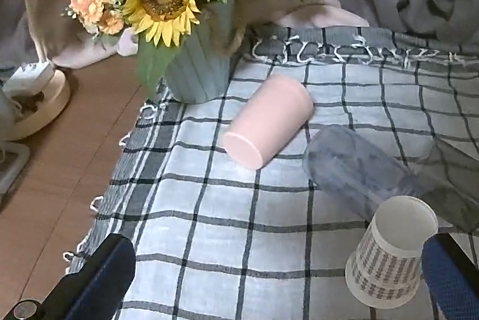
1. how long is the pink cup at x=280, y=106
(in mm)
Around 120 mm
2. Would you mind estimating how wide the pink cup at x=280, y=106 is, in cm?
Around 6.6 cm
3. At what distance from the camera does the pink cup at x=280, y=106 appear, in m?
Around 0.403 m
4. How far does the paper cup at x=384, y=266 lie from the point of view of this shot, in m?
Around 0.247 m
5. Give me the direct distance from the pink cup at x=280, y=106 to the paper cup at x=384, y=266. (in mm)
Around 220 mm
